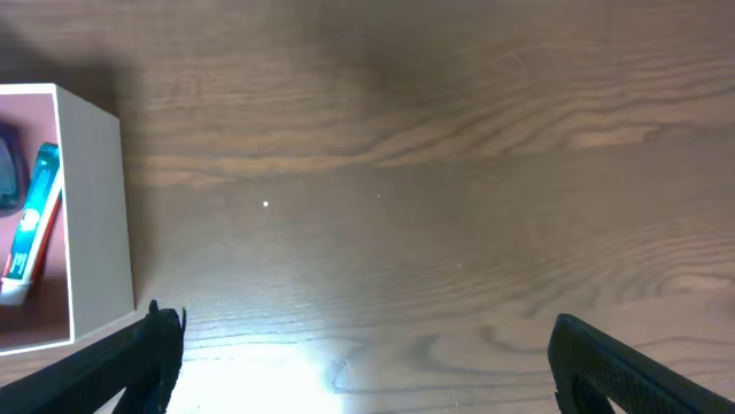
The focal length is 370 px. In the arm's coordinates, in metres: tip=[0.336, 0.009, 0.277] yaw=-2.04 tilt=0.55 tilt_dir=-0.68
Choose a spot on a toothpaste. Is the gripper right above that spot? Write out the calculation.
Toothpaste: at (24, 263)
Where the gripper would land: (329, 269)
Offset right in the picture ≈ -0.267 m
Offset up in the picture ≈ 0.005 m
Picture right, in the arm's axes = (cos(yaw), sin(yaw)) = (cos(-2.04), sin(-2.04)) = (-0.452, -0.892)
Picture up, in the arm's axes = (-sin(yaw), cos(yaw)) = (0.892, -0.452)
Move = offset right * picture right + offset up * picture up = -0.267 * (-0.452, -0.892) + 0.005 * (0.892, -0.452) = (0.125, 0.236) m
Goal = tip + move = (0.336, 0.009) + (0.125, 0.236) = (0.461, 0.245) m
Distance to move = sqrt(0.125^2 + 0.236^2) = 0.267 m
Lined up (within 0.02 m)? 0.267 >= 0.02, so no
